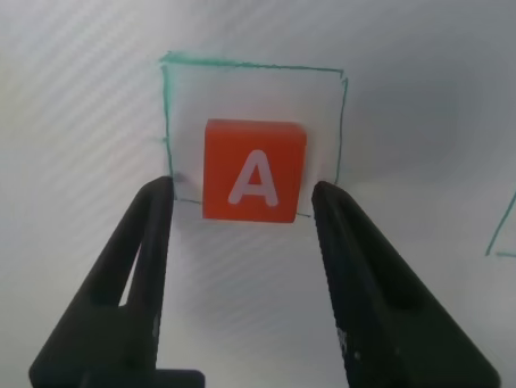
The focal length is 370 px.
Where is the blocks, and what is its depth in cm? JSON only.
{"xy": [254, 171], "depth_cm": 11.2}
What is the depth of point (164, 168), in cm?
12.9
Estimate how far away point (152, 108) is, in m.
0.120
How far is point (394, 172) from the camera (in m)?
0.126
